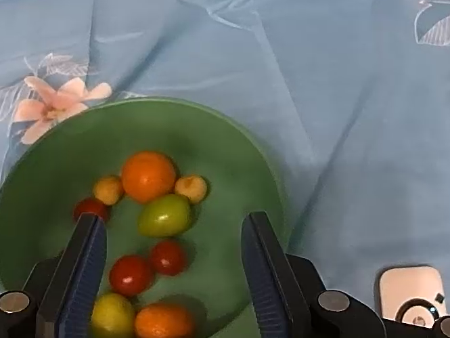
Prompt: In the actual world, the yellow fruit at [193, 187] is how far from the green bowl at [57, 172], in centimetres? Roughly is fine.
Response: 11

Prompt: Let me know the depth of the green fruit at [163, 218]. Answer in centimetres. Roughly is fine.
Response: 31

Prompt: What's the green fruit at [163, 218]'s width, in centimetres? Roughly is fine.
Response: 4

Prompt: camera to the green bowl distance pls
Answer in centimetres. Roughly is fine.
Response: 33

